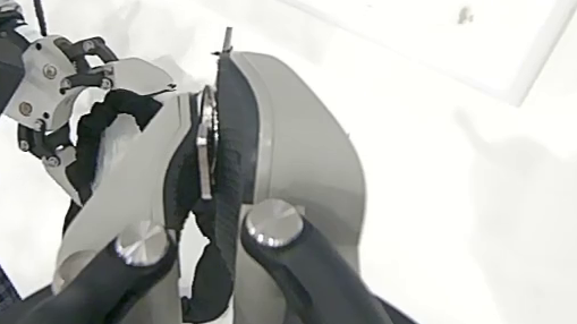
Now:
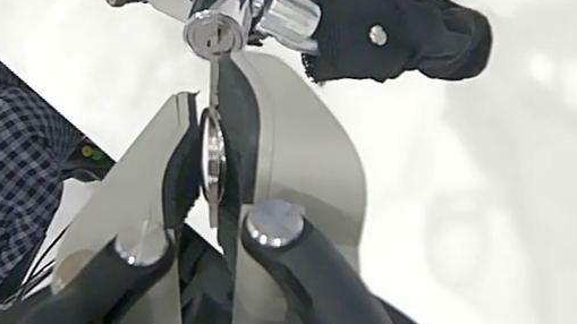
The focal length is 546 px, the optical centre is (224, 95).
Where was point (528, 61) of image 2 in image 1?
[419, 277]
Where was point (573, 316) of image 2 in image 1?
out of view
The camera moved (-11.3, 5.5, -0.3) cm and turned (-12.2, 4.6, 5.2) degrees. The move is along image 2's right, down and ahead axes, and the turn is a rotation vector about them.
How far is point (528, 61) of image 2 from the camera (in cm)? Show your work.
In image 1: (419, 277)
Lens distortion: too large to triangulate
Depth by eye ≈ 37.8 cm
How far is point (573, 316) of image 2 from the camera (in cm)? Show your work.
In image 1: out of view, so can't triangulate
Depth by eye ≈ 36.9 cm
